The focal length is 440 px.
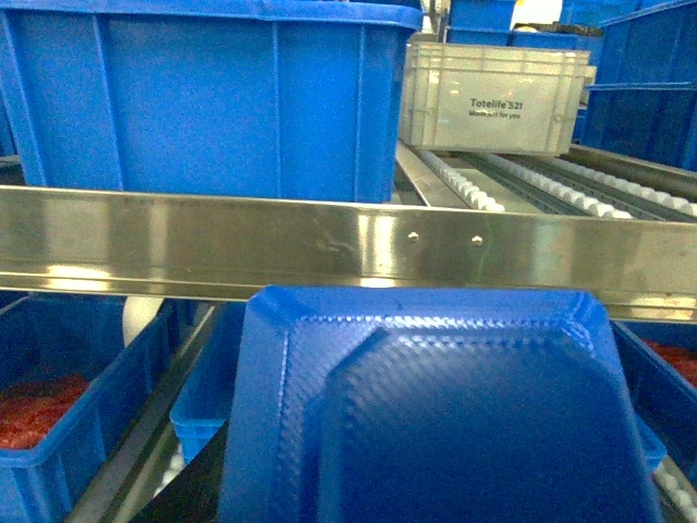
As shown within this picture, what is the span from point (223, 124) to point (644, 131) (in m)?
0.993

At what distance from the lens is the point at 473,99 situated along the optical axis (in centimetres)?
96.8

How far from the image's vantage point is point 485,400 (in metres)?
0.064

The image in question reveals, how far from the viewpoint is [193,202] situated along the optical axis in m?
0.364

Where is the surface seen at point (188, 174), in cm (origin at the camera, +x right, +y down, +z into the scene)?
(-14.2, -8.2, 36.8)

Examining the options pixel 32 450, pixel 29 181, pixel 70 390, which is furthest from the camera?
pixel 70 390

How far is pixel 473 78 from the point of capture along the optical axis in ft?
3.122

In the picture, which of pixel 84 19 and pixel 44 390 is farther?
pixel 44 390

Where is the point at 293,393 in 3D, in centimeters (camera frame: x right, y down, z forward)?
(-1.0, 1.9, 6.8)

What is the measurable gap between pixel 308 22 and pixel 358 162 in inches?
4.25

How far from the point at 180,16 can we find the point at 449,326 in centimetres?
34.7

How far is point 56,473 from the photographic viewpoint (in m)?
0.635

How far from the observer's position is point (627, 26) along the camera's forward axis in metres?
1.042

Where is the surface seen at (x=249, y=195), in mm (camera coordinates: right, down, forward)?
(-93, -66, 376)

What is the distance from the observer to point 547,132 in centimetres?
100.0

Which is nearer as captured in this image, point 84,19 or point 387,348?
point 387,348

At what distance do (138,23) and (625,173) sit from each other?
2.806 feet

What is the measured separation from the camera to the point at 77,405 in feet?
2.221

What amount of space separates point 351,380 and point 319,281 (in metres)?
0.317

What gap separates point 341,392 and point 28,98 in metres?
0.408

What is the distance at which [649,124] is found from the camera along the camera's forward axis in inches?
37.56

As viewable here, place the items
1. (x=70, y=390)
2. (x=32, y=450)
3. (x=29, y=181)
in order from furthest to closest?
(x=70, y=390), (x=32, y=450), (x=29, y=181)

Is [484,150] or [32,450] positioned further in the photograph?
[484,150]
